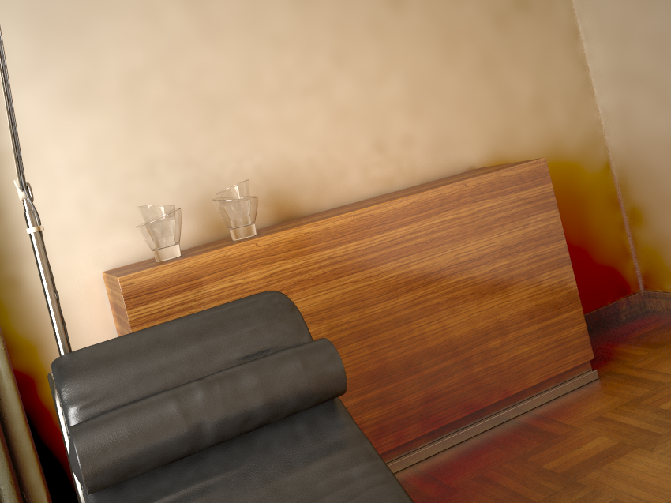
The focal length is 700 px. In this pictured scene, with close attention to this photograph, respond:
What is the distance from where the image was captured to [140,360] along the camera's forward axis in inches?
60.4

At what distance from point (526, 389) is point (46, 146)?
1969 mm

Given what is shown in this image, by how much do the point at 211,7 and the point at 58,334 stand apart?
1454 millimetres

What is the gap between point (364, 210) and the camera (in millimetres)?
2400

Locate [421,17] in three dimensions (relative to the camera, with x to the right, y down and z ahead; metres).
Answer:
(0.38, -1.03, 3.00)

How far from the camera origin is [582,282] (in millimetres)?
3385

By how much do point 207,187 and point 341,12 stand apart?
943 millimetres

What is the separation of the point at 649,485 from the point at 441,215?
104 centimetres

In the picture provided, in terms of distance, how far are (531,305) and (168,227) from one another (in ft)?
4.57

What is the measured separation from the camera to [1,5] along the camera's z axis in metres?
2.30

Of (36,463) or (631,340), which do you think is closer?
(36,463)

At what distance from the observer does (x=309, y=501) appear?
139cm

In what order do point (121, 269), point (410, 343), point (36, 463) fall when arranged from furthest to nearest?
point (410, 343)
point (121, 269)
point (36, 463)

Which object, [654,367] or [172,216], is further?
[654,367]

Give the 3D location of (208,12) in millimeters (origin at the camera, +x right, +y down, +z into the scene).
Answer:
(-489, -922, 2604)

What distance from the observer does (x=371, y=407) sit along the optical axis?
95.2 inches

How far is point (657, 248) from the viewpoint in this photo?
11.1 ft

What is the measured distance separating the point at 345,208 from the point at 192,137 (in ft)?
2.10

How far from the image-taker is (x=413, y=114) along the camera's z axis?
299cm

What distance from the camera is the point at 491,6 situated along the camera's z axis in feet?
10.4

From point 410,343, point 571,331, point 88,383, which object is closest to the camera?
point 88,383

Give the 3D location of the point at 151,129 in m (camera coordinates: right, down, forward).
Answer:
(-0.68, -0.45, 2.52)
